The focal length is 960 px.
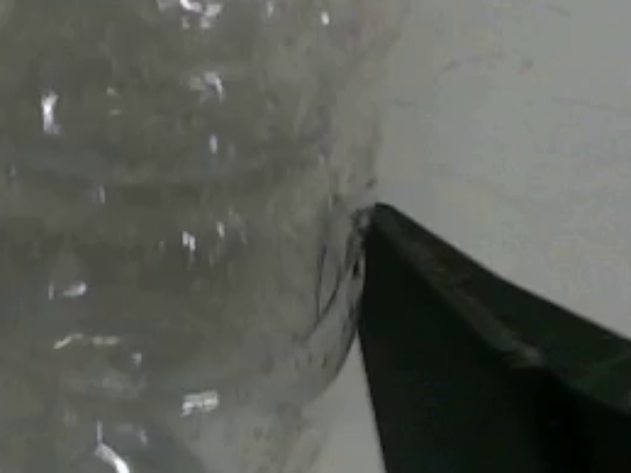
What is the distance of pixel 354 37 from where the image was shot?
157 mm

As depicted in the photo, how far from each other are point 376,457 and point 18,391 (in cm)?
9.2

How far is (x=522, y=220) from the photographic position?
19.1 centimetres

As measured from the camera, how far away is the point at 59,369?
150mm

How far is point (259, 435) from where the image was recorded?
170mm

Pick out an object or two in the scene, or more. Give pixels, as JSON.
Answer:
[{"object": "clear plastic bottle", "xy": [140, 8]}]

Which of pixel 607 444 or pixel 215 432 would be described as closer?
pixel 607 444

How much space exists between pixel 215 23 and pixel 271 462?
0.08 meters

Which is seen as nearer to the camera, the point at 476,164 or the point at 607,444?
the point at 607,444

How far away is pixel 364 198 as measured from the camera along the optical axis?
0.580 ft

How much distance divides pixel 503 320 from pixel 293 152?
65 mm

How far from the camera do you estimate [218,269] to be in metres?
0.15

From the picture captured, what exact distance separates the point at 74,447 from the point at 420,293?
71 mm

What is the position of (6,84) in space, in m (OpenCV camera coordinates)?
(-0.046, -0.022, 0.136)

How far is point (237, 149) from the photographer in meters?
0.15

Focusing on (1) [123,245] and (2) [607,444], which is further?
(1) [123,245]

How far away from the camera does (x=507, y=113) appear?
17.5 cm

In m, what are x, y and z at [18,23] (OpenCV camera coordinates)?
(-0.043, -0.031, 0.133)
